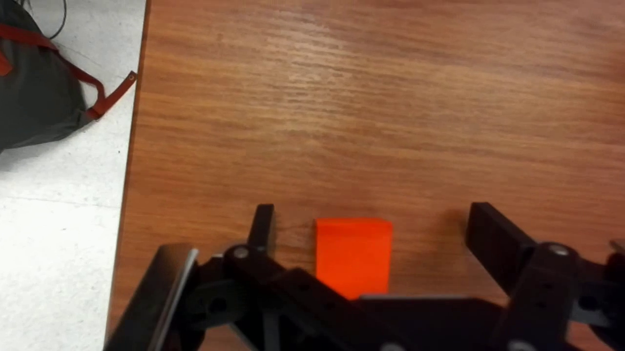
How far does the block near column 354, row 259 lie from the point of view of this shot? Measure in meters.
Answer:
About 0.154 meters.
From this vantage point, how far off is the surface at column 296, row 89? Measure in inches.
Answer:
About 7.0 inches.
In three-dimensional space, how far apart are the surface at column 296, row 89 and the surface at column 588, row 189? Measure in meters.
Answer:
About 0.154 meters.
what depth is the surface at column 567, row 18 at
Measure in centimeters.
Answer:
About 18.3 centimeters.
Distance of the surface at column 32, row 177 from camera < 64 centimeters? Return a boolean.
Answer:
False
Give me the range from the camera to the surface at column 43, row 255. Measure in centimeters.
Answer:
About 89.5 centimeters.
